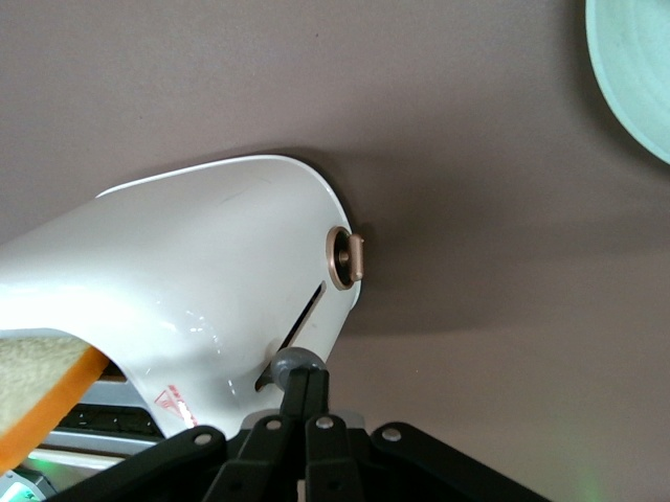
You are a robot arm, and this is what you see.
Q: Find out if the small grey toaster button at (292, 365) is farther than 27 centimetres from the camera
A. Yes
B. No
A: B. No
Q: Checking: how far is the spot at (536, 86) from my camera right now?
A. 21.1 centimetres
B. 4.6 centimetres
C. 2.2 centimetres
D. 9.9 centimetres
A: A. 21.1 centimetres
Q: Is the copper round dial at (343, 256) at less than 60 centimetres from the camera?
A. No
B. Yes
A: B. Yes
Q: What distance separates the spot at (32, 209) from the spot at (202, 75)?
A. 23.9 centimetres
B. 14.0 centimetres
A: A. 23.9 centimetres
